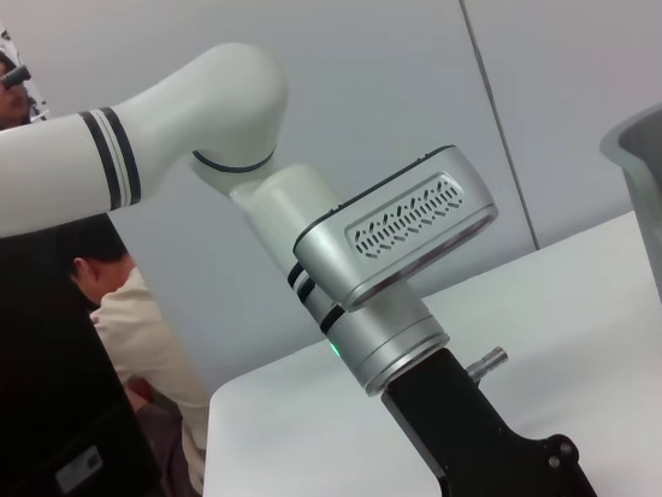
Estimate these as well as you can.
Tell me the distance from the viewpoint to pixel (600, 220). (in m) 0.763 metres
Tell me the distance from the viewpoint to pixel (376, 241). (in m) 0.370 metres
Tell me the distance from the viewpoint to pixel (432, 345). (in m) 0.396 metres
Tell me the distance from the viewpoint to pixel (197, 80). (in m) 0.435 metres
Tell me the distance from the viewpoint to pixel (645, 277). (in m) 0.627 metres
